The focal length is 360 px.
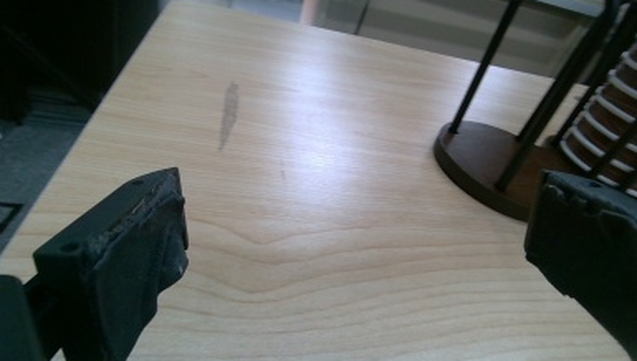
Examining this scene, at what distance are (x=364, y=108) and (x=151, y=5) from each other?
48.30 inches

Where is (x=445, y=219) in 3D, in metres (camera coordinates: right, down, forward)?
(0.074, 0.023, 0.208)

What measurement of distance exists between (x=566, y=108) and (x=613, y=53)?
0.656 feet

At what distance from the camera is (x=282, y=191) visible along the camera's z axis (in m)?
0.19

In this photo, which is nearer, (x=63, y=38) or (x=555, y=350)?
(x=555, y=350)

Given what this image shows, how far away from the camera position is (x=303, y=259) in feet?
0.53

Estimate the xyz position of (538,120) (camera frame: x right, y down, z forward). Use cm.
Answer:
(12.2, -3.3, 19.7)

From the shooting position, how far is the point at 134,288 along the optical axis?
0.228 feet

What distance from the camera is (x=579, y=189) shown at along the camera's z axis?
0.08 metres

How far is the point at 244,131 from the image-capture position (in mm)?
230

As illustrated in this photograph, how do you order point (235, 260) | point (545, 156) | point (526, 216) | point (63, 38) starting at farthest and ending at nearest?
point (63, 38) → point (545, 156) → point (526, 216) → point (235, 260)

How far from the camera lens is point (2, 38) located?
110.8 centimetres

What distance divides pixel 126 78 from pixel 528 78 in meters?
0.52

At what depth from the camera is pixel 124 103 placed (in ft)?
0.74

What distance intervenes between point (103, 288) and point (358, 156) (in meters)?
0.19

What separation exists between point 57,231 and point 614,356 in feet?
0.81

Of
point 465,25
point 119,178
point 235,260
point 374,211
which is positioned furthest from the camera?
point 465,25

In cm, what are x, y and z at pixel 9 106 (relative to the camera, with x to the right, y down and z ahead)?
(-105.2, -25.1, 121.1)

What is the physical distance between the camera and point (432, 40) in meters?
1.59

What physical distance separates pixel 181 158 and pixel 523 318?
18.8 cm

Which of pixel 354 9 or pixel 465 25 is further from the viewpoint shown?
pixel 465 25

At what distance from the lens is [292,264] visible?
0.16 metres

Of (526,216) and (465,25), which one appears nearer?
(526,216)
